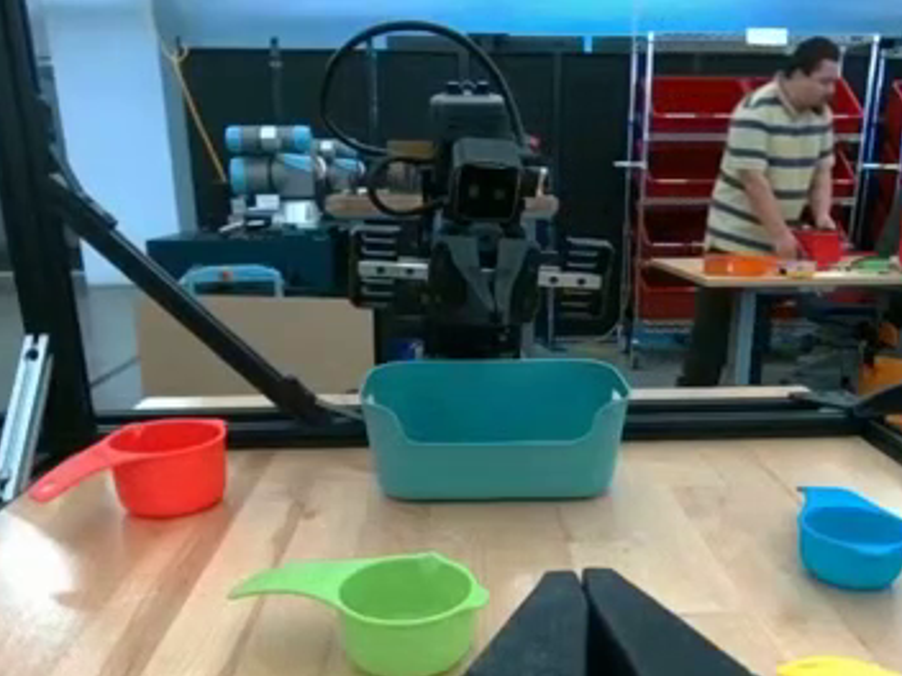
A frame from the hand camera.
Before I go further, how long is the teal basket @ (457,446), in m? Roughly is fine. I make the teal basket @ (457,446) about 0.18 metres.
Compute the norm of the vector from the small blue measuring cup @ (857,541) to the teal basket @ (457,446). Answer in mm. It comes to 263 millimetres.
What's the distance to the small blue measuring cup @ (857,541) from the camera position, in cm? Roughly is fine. 51 centimetres from the camera.
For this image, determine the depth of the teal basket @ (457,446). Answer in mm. I'd say 575 millimetres.
